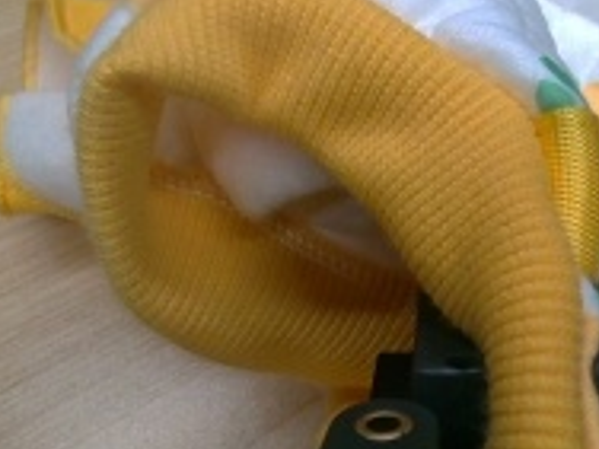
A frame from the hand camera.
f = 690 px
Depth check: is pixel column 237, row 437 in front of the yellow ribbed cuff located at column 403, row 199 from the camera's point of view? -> No.
